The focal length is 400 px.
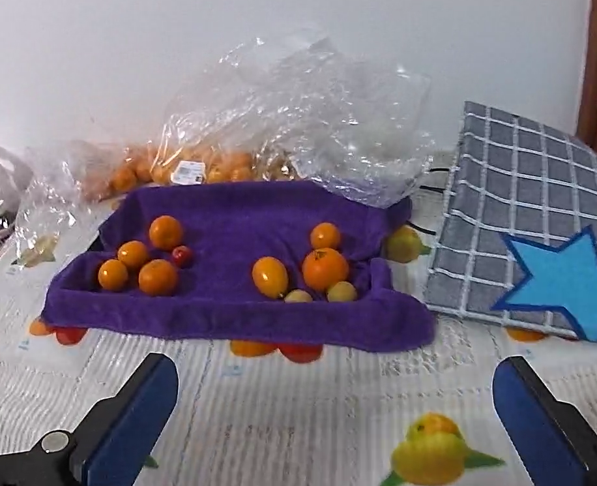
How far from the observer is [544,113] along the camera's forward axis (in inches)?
22.20

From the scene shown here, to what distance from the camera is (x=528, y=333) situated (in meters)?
0.307

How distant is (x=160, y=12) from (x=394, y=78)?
0.403 meters

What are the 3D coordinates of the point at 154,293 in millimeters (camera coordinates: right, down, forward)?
(-145, 50, 385)

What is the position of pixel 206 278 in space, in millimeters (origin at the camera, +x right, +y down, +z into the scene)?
(-97, 37, 415)

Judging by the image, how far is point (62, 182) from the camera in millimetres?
498

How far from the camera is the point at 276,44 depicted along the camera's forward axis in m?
0.563

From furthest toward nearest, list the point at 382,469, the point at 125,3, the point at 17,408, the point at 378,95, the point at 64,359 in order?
1. the point at 125,3
2. the point at 378,95
3. the point at 64,359
4. the point at 17,408
5. the point at 382,469

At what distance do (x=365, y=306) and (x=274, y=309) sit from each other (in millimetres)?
76

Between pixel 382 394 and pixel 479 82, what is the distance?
0.510 metres

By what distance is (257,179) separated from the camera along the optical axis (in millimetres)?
549

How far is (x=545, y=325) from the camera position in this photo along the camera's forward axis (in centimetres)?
29.1

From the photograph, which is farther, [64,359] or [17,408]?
[64,359]

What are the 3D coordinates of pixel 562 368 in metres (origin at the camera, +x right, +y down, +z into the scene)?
(0.217, 0.105, 0.271)

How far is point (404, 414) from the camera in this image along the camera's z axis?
0.271 metres

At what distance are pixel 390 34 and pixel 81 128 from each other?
58.1 cm

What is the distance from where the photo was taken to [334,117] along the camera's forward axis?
493mm

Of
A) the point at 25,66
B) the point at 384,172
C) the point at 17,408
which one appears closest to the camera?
the point at 17,408

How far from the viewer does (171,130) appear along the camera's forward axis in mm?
595

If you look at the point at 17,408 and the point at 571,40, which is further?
the point at 571,40

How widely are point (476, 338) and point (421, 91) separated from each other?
261 mm

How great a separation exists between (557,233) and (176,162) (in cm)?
52.8
